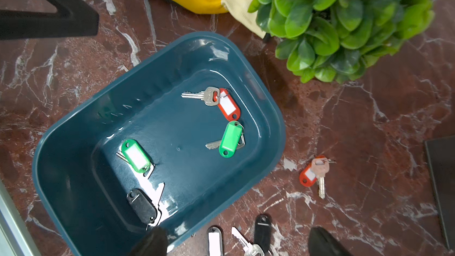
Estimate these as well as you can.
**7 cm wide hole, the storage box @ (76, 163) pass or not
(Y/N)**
N

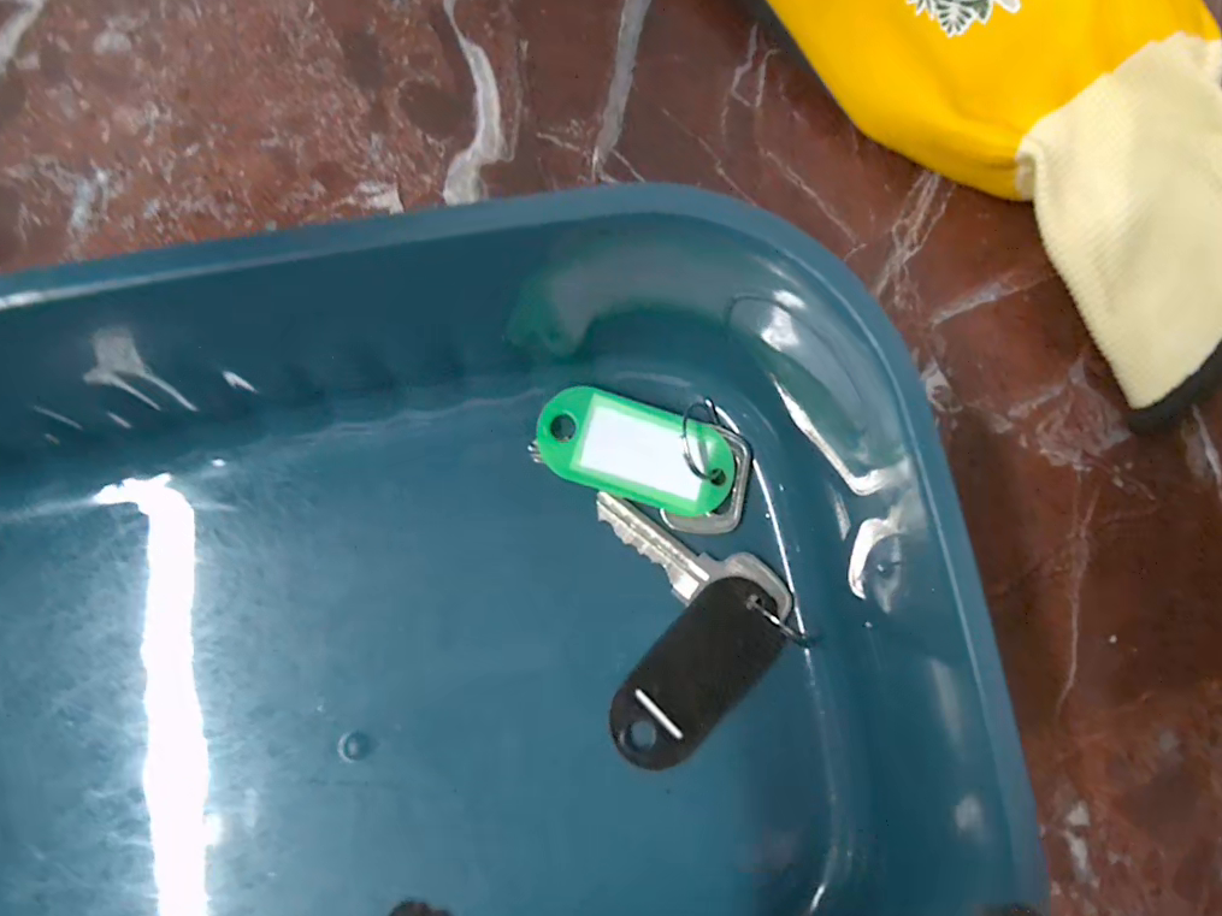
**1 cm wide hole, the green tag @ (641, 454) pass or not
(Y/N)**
N

